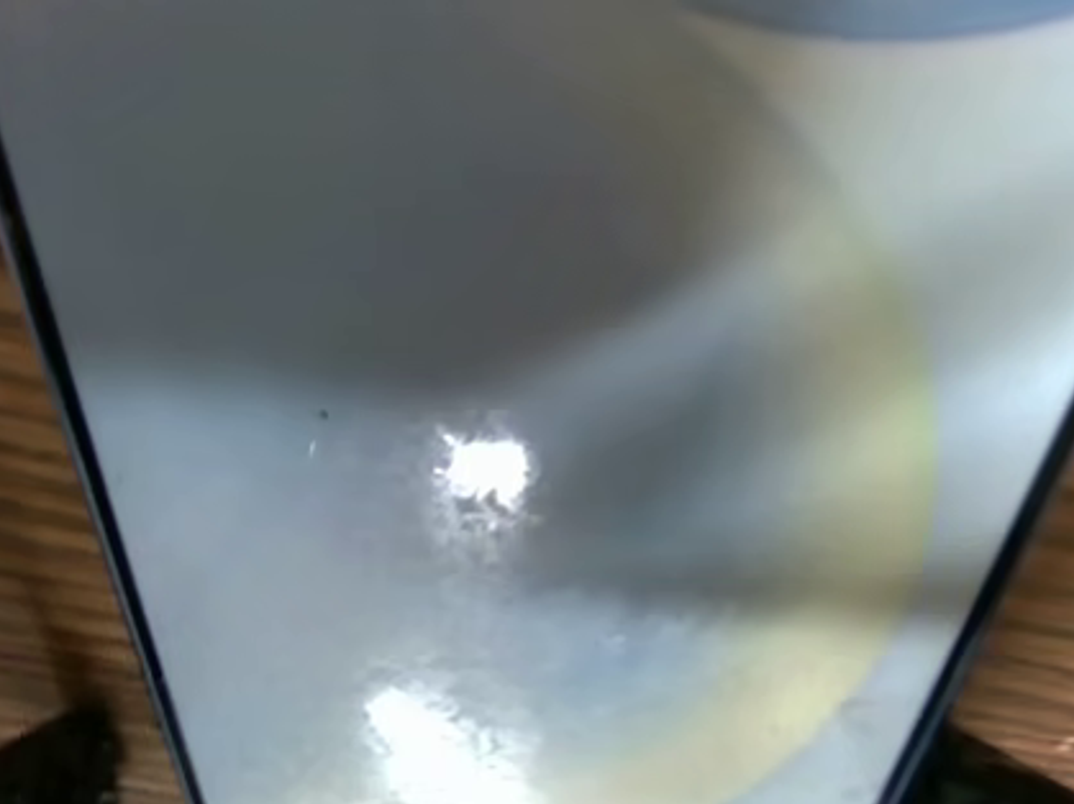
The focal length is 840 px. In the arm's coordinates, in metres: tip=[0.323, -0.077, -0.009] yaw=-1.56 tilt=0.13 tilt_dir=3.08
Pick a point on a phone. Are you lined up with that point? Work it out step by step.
Phone: at (583, 311)
Spot straight below the gripper: (506, 757)
Error right in the image ≈ 0.006 m
Error up in the image ≈ 0.056 m
Image right, in the arm's axes = (cos(yaw), sin(yaw)) = (cos(-1.56), sin(-1.56)) = (0.011, -1.000)
Image up, in the arm's axes = (-sin(yaw), cos(yaw)) = (1.000, 0.011)
Move = error right * image right + error up * image up = 0.006 * (0.011, -1.000) + 0.056 * (1.000, 0.011) = (0.056, -0.005) m
Goal = tip + move = (0.323, -0.077) + (0.056, -0.005) = (0.379, -0.082) m
Distance to move = sqrt(0.056^2 + (-0.005)^2) = 0.056 m
Lined up (within 0.02 m)? 0.056 >= 0.02, so no
